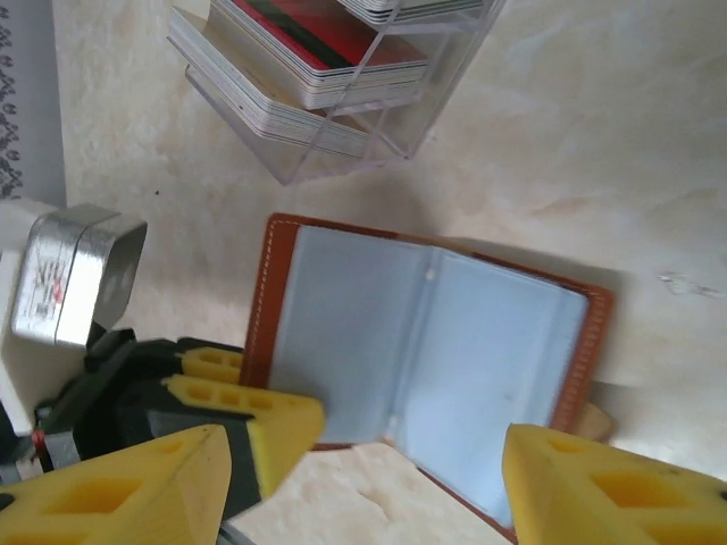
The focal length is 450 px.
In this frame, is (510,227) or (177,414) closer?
(177,414)

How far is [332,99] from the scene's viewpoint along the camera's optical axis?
163 mm

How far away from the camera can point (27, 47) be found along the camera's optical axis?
0.581m

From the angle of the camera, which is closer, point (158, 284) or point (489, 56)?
point (489, 56)

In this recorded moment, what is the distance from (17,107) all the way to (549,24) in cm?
67.8

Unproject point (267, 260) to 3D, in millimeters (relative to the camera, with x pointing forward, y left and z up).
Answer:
(166, 36, 6)

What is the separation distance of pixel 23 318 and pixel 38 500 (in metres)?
0.104

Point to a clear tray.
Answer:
(341, 153)

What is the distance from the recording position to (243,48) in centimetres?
18.0

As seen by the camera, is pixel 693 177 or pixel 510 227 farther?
pixel 510 227

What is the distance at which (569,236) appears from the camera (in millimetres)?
168

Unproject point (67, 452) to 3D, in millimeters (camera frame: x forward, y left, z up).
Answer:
(138, 93, -55)

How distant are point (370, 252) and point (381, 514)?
0.156m

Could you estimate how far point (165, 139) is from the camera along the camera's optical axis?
38.1 centimetres

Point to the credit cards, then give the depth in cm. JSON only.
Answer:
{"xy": [329, 48], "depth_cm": 16.7}

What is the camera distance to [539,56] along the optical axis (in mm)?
170

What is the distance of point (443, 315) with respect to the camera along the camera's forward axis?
191 millimetres

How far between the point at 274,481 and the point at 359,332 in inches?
2.61

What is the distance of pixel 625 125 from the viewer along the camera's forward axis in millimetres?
153
